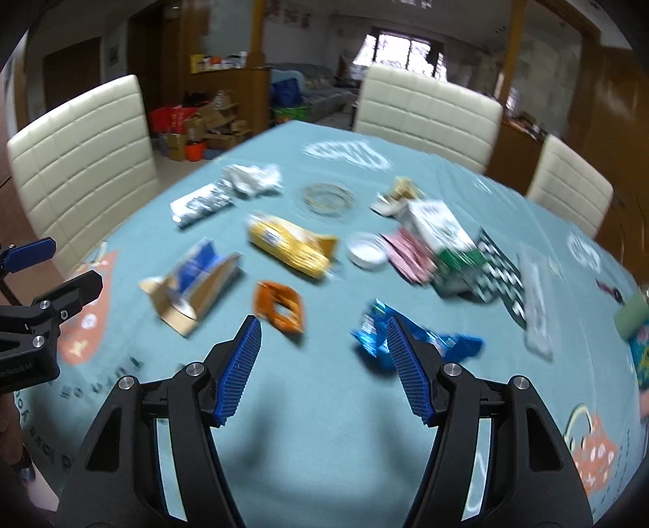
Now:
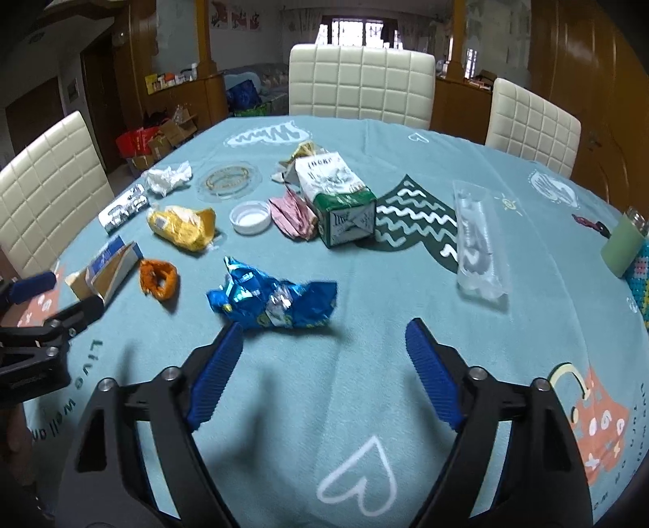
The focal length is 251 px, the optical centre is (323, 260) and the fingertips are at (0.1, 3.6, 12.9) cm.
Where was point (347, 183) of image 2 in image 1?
[458, 238]
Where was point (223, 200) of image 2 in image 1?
[329, 222]
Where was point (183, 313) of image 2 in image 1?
[316, 349]
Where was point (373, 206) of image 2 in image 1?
[483, 267]
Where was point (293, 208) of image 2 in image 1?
[410, 251]
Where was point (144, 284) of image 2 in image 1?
[260, 308]
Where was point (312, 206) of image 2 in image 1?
[435, 257]
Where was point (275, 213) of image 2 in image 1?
[391, 251]
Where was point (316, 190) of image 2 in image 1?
[440, 243]
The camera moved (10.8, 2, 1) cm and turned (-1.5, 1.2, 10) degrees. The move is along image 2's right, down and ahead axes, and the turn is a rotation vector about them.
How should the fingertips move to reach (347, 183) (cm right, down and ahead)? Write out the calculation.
Match in image 1: (458, 238)
Lens distortion: too large to triangulate
Depth ≈ 22.2 cm
Right of the camera ≈ 2.2 cm
Down from the camera ≈ -7.0 cm
From the fingertips = (right, down, depth) − fingertips = (2.2, -7.0, 22.2) − (0.1, 3.6, 12.9) = (2.1, -10.6, 9.3) cm
If I closed now, would that point be between the fingertips? no
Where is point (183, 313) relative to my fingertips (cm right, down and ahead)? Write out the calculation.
Match in image 1: (316, 349)
Lens distortion: too large to triangulate
Depth ≈ 16.6 cm
Right of the camera ≈ -10.6 cm
Down from the camera ≈ 4.0 cm
From the fingertips = (right, down, depth) − fingertips = (-10.6, 4.0, 16.6) − (0.1, 3.6, 12.9) = (-10.7, 0.4, 3.7) cm
If I closed now, would that point be between the fingertips? no
